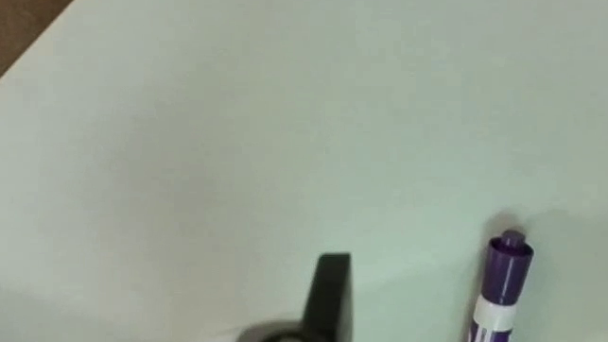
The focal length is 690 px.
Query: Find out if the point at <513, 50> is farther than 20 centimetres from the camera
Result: Yep.
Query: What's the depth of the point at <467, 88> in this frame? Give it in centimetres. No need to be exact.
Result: I'd say 26 centimetres.
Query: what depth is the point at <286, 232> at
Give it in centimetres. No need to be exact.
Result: Somewhere near 29 centimetres.
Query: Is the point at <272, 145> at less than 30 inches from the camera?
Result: Yep.
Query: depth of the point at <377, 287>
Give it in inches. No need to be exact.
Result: Roughly 11 inches from the viewpoint.
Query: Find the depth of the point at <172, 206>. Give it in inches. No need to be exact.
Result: The point at <172, 206> sits about 11 inches away.
